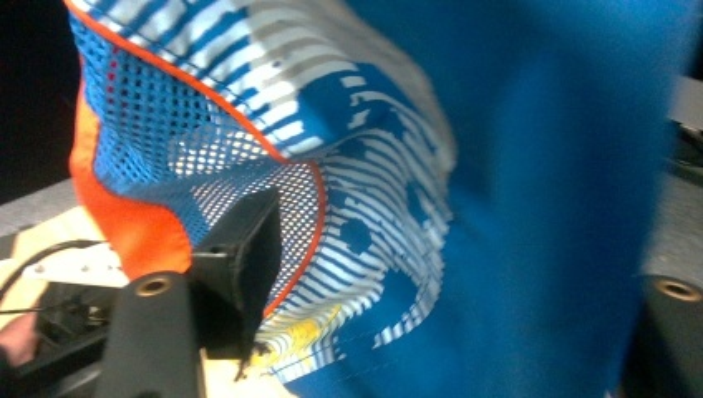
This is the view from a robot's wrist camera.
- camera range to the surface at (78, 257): 11.5 inches
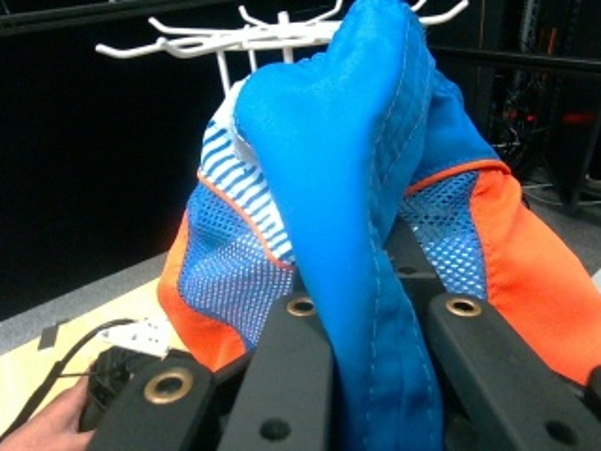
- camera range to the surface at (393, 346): 2.7 inches
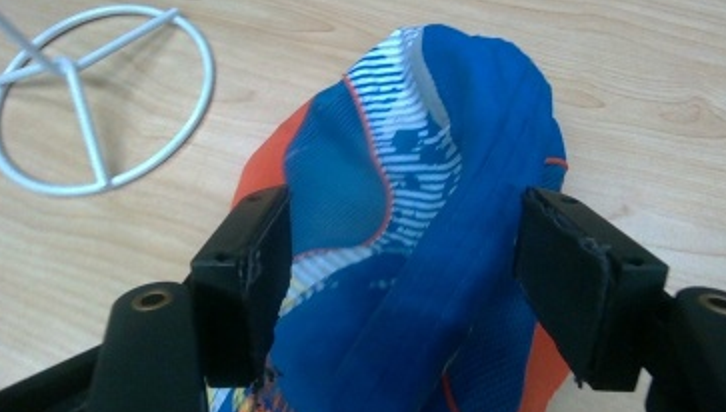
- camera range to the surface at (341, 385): 4.2 inches
